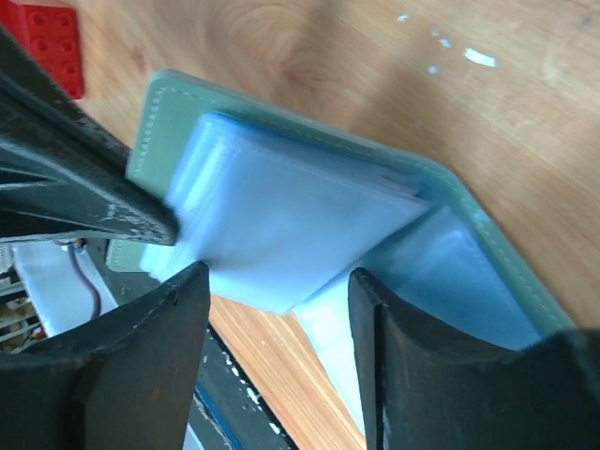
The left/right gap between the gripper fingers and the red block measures 165 mm left.
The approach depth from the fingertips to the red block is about 192 mm.
